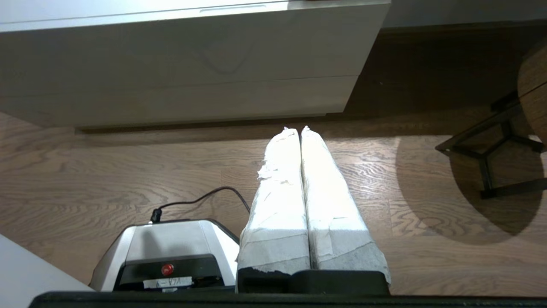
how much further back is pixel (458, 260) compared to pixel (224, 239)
170 millimetres
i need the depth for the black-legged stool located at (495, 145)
974 millimetres
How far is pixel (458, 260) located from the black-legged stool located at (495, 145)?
429 millimetres
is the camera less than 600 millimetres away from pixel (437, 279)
No
